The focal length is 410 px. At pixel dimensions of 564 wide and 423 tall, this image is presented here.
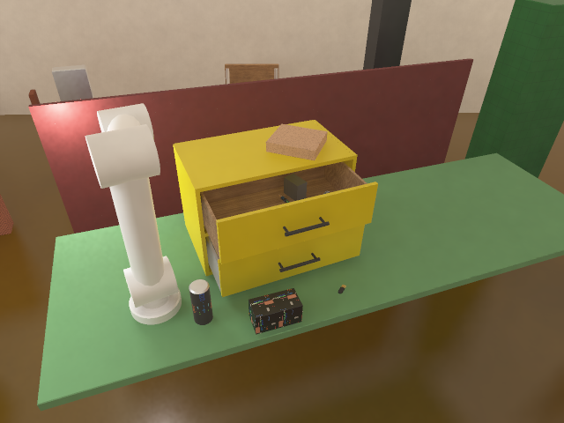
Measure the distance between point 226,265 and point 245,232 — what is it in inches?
5.46

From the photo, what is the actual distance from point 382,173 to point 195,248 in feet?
4.13

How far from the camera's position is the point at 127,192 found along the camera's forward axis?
34.13 inches

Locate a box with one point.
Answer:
[275,310]

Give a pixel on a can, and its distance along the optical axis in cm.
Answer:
[201,301], 109.1 cm

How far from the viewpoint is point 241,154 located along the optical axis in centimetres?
127.0

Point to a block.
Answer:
(294, 187)

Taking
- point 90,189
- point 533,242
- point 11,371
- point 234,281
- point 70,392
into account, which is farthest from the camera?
point 11,371

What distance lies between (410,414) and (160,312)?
4.337ft

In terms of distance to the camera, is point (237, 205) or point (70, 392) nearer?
point (70, 392)

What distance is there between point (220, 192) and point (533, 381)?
1801 mm

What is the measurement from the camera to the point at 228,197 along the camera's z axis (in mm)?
1348

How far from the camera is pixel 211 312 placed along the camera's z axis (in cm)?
114.1

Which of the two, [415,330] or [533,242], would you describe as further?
[415,330]

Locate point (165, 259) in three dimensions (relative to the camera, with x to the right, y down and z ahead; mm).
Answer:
(-323, 133, 1141)

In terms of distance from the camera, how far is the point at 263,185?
1377mm

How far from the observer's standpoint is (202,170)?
3.904 ft

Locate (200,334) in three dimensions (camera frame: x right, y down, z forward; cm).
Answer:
(-22.3, 33.6, 112.7)

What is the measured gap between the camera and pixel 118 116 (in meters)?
1.04

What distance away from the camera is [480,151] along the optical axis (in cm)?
246.5
